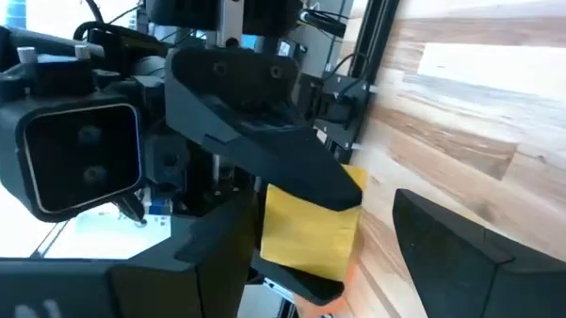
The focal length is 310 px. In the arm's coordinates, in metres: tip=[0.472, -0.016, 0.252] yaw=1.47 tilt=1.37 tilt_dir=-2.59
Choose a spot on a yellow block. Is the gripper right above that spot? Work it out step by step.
Yellow block: at (308, 230)
Where the gripper would land: (327, 204)
Offset right in the image ~ 0.002 m
Offset up in the image ~ -0.011 m
Image right, in the arm's axes = (cos(yaw), sin(yaw)) = (cos(1.47), sin(1.47)) = (0.101, 0.995)
Image up, in the arm's axes = (-sin(yaw), cos(yaw)) = (-0.995, 0.101)
Move = offset right * image right + offset up * image up = 0.002 * (0.101, 0.995) + (-0.011) * (-0.995, 0.101) = (0.011, 0.001) m
Goal = tip + move = (0.472, -0.016) + (0.011, 0.001) = (0.483, -0.015) m
Distance to move = sqrt(0.011**2 + 0.001**2) = 0.011 m
Lined up (within 0.02 m)? 0.011 < 0.02, so yes
